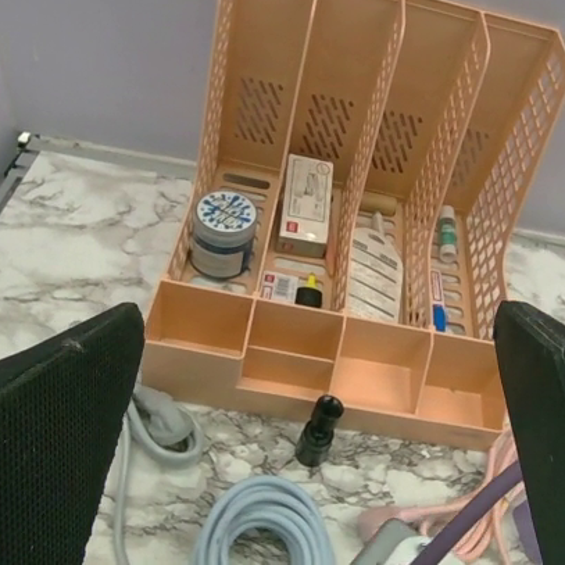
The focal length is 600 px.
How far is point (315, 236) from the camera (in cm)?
65.9
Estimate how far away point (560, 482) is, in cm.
10.7
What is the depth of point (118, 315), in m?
0.13
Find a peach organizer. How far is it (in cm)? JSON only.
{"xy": [431, 127], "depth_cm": 67.8}
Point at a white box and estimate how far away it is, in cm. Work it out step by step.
Location: (304, 231)
Opposite edges: (283, 203), (330, 210)
Size in the image = sqrt((330 - 283)^2 + (210 - 203)^2) = 48 px
Physical size ≈ 5.3 cm
Depth = focal length * physical size / size in the image = 600 * 5.3 / 48 = 66.2 cm
